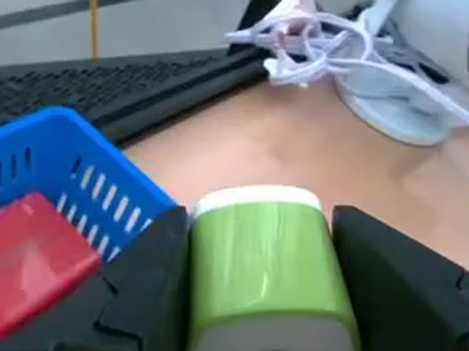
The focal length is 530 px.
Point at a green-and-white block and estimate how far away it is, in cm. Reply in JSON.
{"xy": [253, 298], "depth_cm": 8.0}
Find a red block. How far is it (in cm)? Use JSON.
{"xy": [4, 266], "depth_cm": 19.3}
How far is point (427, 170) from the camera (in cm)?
38.6
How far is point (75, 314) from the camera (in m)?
0.064
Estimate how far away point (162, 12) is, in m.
2.180
